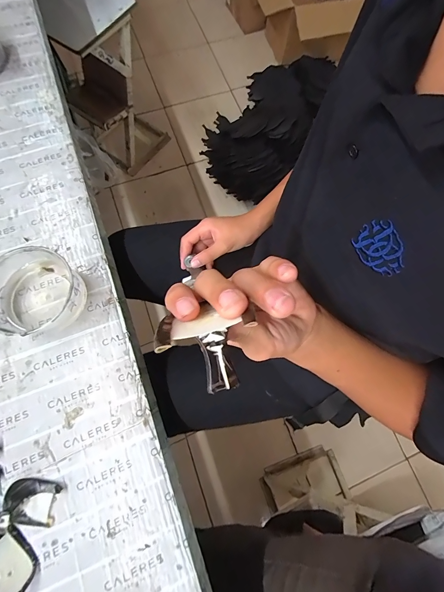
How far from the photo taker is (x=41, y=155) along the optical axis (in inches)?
19.66

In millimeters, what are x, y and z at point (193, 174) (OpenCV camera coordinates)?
(-143, -638, 1420)

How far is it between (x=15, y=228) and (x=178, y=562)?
527 mm

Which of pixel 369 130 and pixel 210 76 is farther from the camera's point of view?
pixel 210 76

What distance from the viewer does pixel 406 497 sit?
117.1 cm

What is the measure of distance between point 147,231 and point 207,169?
94.6 centimetres

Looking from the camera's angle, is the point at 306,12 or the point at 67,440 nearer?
the point at 67,440

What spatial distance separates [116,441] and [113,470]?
0.034m

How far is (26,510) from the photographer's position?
391mm

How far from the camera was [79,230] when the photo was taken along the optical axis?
47.3 centimetres

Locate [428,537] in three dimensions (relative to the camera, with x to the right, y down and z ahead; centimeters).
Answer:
(39.7, 45.4, 57.0)

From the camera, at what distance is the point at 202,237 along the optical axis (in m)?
0.458

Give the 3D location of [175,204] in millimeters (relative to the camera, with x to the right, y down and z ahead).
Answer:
(-231, -480, 1432)

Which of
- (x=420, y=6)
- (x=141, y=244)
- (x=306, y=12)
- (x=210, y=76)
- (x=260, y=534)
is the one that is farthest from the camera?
(x=210, y=76)

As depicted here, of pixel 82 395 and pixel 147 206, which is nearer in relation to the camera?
pixel 82 395

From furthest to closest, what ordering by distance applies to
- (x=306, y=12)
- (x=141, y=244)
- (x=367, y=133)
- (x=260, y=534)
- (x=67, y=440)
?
(x=306, y=12) → (x=260, y=534) → (x=141, y=244) → (x=67, y=440) → (x=367, y=133)

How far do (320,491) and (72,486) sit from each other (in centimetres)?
104.4

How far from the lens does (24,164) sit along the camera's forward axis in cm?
49.5

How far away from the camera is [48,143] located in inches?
19.89

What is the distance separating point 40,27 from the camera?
22.14 inches

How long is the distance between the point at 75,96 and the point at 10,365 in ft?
4.400

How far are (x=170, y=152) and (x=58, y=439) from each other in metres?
1.468

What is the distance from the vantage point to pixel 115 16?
2.967 feet
